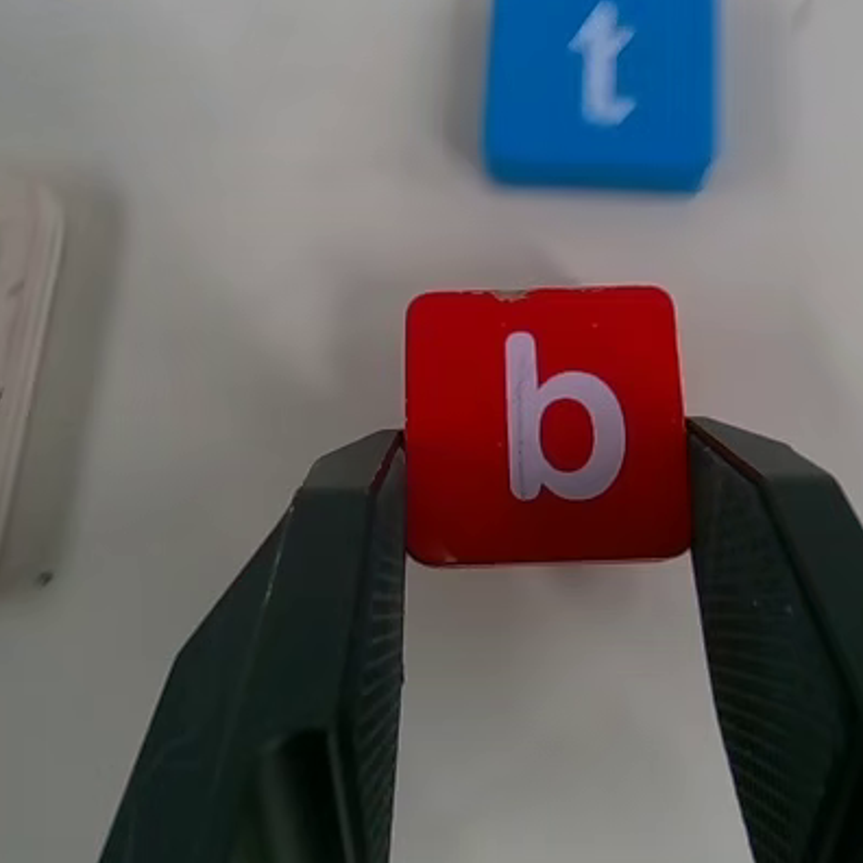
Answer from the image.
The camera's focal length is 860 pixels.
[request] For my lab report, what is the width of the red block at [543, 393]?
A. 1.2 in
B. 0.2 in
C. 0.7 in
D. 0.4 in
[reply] A
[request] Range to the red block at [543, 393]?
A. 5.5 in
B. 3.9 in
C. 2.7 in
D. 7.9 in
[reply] B
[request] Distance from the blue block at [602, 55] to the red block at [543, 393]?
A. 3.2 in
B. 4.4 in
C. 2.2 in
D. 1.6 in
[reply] C
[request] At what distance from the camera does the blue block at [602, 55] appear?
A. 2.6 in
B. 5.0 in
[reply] B
